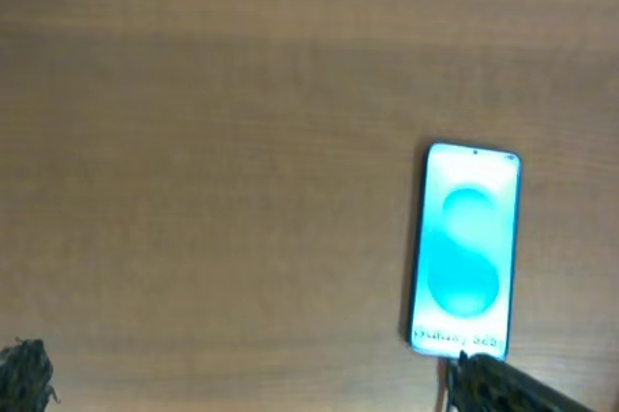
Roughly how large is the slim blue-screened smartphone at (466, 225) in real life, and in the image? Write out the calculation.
True size ≈ 16.1 cm
Opposite edges: (456, 356), (473, 148)
Size in the image = √((473 - 456)² + (356 - 148)²) = 209 px
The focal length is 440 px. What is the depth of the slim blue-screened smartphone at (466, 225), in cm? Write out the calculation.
Distance from the camera = focal length · true size / size in the image = 440 · 16.1 / 209 = 33.9 cm
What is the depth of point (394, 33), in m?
0.37
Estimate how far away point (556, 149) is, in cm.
36.2
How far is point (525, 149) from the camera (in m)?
0.36
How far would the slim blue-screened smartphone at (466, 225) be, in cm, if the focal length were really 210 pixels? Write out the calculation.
Distance from the camera = focal length · true size / size in the image = 210 · 16.1 / 209 = 16.2 cm
